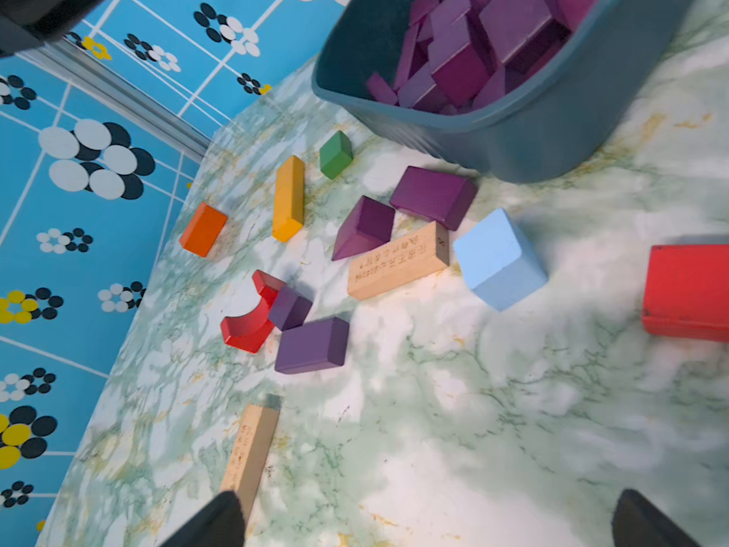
For the purple bar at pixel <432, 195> to get to the purple cube at pixel <313, 345>, it must be dragged across the image to the left.
Along the image's vertical axis, the purple cube at pixel <313, 345> is displaced from the purple bar in this direction: down.
